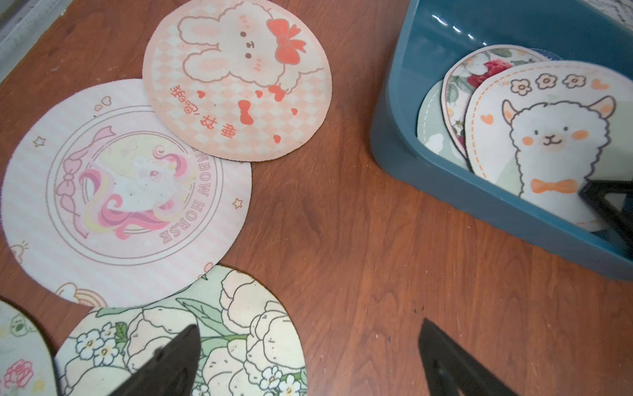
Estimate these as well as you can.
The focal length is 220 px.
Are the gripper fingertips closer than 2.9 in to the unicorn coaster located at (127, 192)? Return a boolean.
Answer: False
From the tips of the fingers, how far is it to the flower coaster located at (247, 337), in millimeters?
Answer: Estimated at 102 mm.
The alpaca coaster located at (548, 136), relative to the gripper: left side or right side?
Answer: Right for the alpaca coaster located at (548, 136).
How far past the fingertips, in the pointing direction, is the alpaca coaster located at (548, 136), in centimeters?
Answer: Approximately 18.8 cm.
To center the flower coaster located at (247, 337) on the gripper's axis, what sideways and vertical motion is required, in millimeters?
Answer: Move 50 mm left and 76 mm down.
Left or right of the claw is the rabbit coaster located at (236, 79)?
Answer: From what I can see, left.
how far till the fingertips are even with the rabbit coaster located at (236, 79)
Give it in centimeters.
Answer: 18.0 cm in the pointing direction.
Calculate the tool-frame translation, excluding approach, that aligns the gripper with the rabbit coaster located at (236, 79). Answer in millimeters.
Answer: Move the gripper 72 mm left and 91 mm up.
